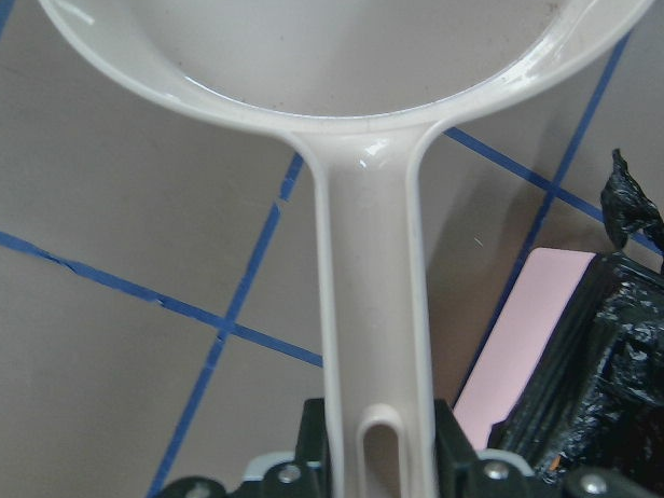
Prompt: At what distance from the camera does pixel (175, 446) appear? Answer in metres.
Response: 0.432 metres.

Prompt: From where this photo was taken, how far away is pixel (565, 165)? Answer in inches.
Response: 18.4 inches.

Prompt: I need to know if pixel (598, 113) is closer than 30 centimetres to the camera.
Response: Nope.

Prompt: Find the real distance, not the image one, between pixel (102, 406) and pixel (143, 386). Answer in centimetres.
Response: 3.6 centimetres.

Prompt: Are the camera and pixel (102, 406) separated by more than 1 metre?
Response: Nope.

